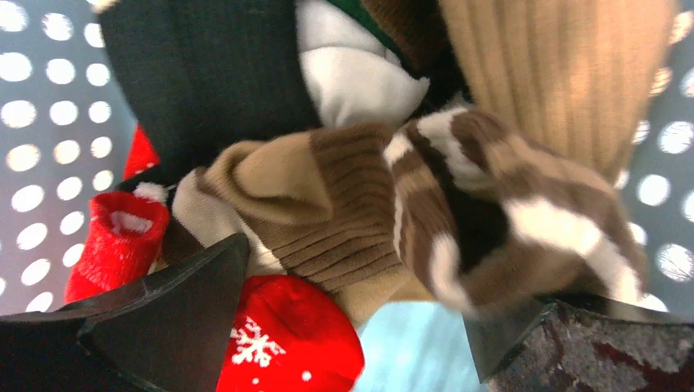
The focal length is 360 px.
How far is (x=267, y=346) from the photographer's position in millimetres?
138

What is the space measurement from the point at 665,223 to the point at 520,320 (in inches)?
1.56

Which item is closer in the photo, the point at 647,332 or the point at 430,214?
the point at 647,332

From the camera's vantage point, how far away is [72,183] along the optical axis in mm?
143

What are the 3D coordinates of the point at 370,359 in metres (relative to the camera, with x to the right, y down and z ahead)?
(0.011, 0.085, 0.189)

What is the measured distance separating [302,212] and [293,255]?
0.98 inches

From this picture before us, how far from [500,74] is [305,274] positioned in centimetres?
10.2

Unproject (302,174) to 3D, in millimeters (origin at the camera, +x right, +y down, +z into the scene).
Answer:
(-16, -8, 116)

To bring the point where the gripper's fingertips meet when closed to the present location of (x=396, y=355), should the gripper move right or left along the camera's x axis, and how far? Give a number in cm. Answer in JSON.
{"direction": "right", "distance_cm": 2.6}

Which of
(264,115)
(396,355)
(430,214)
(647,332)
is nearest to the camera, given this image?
(647,332)

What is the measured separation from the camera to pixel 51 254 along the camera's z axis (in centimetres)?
13.7

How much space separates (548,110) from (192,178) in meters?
0.12

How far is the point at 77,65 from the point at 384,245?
14.1 centimetres

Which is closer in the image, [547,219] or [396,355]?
[547,219]

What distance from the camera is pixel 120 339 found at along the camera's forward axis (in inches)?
2.67

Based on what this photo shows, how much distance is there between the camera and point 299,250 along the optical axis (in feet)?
0.46

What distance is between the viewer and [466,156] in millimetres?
82

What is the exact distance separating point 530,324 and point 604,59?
6.4 cm

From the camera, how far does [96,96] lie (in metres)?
0.15

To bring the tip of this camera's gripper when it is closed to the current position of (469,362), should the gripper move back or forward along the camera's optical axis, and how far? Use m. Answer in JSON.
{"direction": "forward", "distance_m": 0.031}

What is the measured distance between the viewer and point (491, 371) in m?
0.11

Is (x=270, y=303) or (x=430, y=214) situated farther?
(x=270, y=303)

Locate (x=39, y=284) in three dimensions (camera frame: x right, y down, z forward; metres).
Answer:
(-0.118, 0.032, 0.133)

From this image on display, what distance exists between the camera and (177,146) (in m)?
0.14

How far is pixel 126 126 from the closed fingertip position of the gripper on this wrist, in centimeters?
11.2

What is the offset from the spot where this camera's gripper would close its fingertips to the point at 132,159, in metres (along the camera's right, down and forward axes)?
(-0.096, -0.036, 0.006)

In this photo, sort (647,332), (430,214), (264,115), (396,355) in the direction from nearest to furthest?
(647,332) → (430,214) → (264,115) → (396,355)
